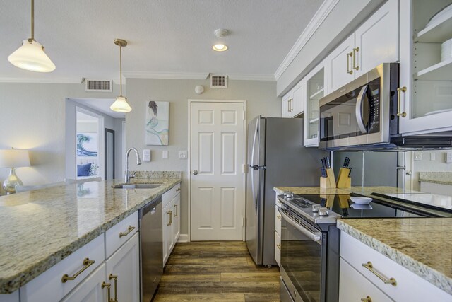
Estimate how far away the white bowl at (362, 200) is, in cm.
135.4
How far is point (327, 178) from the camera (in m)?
2.029
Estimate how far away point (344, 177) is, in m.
2.000
